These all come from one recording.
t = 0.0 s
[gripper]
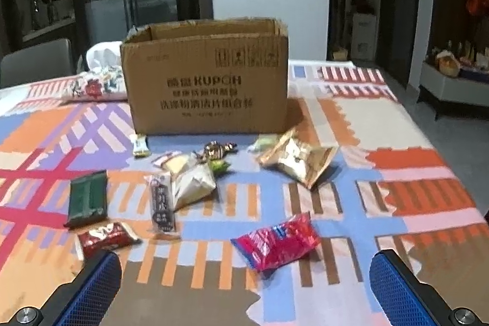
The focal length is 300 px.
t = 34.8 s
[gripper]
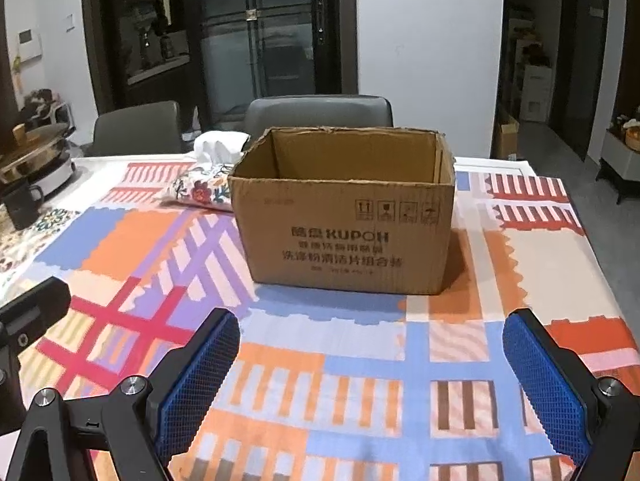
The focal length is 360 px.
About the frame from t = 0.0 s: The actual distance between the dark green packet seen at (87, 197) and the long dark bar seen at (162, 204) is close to 10.2 centimeters.
